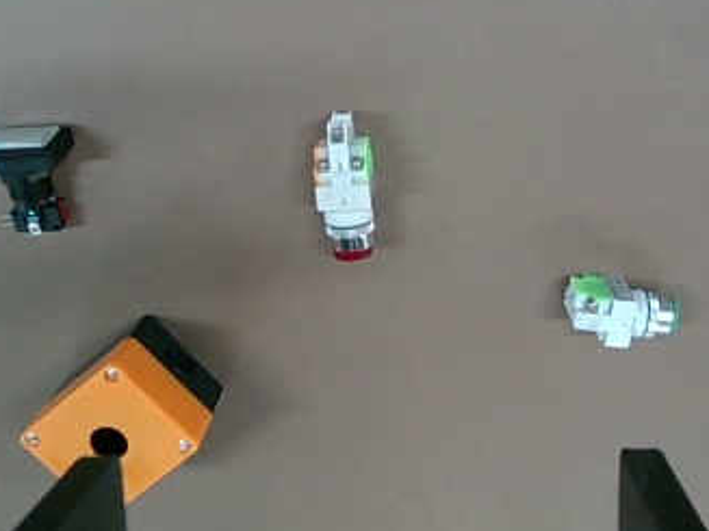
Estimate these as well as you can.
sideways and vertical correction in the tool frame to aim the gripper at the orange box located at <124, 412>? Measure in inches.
Left: 6 inches, down: 4 inches.
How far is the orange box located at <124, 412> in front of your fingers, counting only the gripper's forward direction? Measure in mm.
294 millimetres.
